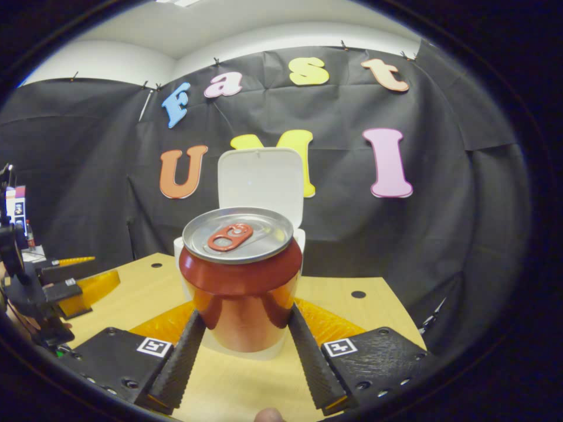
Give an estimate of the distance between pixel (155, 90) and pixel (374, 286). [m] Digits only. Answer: 1.895
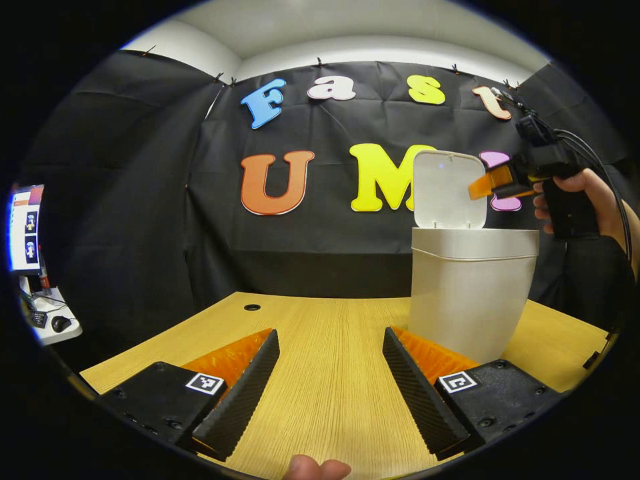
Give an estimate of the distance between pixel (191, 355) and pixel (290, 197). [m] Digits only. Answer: 0.617
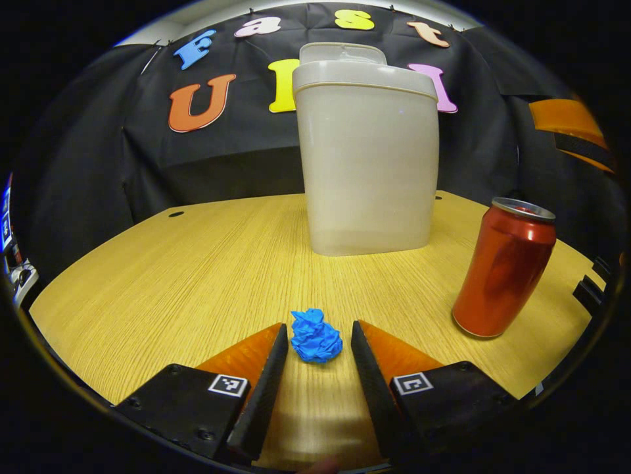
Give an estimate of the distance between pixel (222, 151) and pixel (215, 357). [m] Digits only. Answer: 0.706
